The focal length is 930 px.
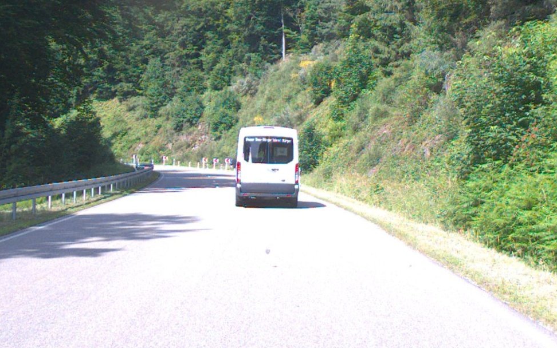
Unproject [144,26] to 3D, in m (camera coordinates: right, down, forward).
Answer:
(-6.79, -7.13, 46.89)

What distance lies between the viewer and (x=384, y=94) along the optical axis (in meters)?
64.9

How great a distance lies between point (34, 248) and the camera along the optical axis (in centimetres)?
1601

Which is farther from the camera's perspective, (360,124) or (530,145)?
(360,124)

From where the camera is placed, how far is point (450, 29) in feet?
183

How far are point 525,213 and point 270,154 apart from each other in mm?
11889

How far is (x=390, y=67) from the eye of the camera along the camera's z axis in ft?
218

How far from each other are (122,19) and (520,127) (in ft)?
96.2

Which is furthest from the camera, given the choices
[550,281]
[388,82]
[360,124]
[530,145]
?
[388,82]

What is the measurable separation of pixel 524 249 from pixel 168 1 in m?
32.0

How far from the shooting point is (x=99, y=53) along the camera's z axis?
160ft

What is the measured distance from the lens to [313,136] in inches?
2678

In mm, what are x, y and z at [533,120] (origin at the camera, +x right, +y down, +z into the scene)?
(6307, -1255, 22628)

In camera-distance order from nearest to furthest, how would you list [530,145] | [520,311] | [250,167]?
[520,311], [530,145], [250,167]

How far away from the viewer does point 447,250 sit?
15559mm

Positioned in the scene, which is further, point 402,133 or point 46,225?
point 402,133

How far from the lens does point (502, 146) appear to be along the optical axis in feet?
73.0

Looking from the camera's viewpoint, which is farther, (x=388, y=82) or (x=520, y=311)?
(x=388, y=82)

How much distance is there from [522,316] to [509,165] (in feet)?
41.1

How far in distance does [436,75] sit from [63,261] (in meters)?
41.8

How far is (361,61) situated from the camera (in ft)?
243

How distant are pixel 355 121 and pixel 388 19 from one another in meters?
10.2

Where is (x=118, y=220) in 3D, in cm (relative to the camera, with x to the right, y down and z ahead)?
(-386, 108, 2251)
